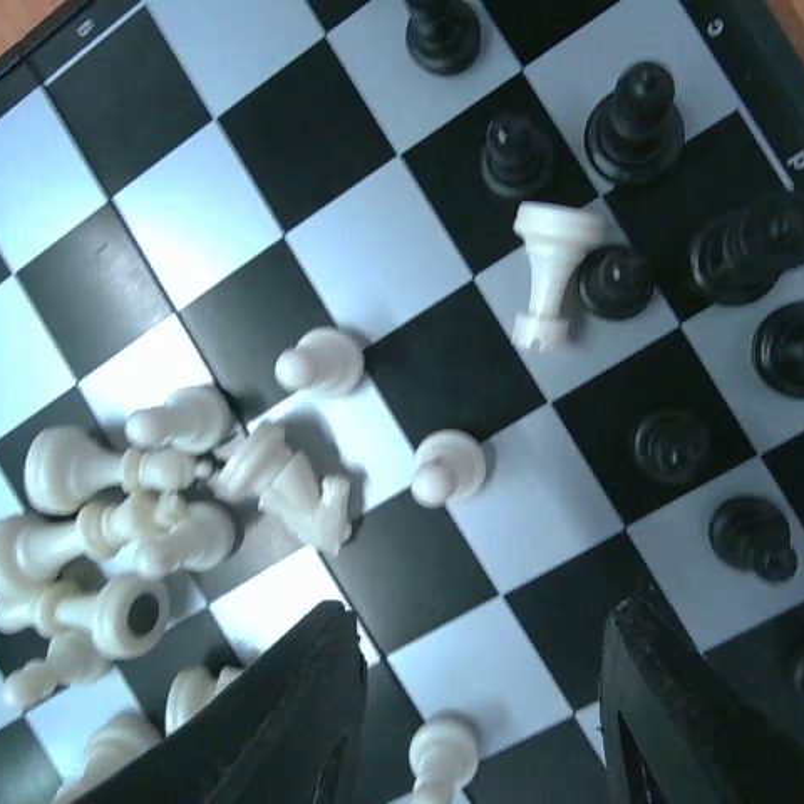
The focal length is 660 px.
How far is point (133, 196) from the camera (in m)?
0.153
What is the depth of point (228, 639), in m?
0.158
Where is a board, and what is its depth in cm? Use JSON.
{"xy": [183, 185], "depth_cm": 15.1}
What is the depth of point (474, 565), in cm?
14.7
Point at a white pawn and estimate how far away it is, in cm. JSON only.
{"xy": [448, 459], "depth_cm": 13.3}
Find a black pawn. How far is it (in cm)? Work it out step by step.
Pixel: (444, 25)
Edge pixels: (406, 37), (479, 37)
Apparent size = 479 - 406 = 73 px
True size ≈ 1.5 cm
Distance from the camera = focal length * true size / apparent size = 660 * 1.5 / 73 = 13.6 cm
